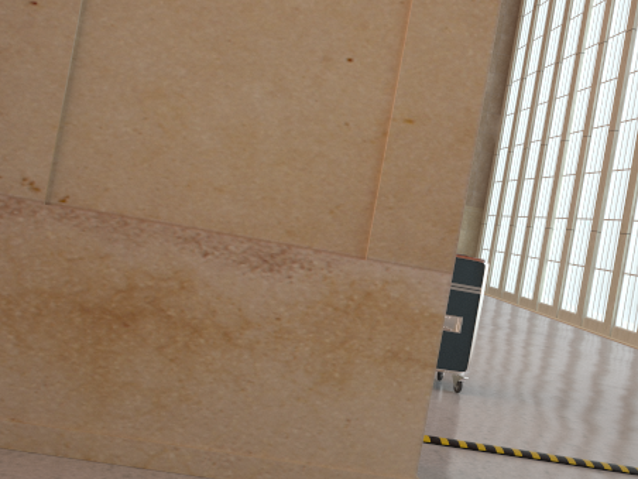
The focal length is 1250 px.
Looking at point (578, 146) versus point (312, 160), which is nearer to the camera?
point (312, 160)

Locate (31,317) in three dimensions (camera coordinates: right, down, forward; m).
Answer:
(-1.67, 0.45, 7.55)

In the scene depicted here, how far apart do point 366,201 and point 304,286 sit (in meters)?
0.64

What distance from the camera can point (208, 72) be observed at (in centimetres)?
761

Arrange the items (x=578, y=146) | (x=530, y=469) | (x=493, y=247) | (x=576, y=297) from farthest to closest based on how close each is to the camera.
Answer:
(x=493, y=247)
(x=578, y=146)
(x=576, y=297)
(x=530, y=469)

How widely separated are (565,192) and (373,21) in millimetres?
40719

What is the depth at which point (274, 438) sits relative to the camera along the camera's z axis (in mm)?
7659

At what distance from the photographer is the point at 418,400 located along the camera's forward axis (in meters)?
7.71

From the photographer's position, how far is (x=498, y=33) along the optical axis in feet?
203

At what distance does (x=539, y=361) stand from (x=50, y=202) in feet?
46.1

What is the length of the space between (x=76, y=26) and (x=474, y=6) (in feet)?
7.86

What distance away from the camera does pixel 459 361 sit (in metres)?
14.0

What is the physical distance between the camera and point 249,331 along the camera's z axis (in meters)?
7.63

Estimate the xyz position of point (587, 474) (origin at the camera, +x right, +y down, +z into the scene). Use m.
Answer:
(2.17, 1.90, 9.98)

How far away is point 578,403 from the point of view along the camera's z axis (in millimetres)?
15035

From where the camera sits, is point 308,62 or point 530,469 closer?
point 308,62

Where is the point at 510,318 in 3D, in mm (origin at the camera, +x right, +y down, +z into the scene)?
(5010, 2074, 32456)

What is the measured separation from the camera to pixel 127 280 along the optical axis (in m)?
7.58

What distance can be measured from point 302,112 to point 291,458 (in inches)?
82.9

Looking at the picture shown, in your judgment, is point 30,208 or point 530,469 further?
point 530,469

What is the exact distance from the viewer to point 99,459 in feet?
24.8

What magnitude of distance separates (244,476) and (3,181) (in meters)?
2.25

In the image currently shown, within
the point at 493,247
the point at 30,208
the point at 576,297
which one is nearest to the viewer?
the point at 30,208
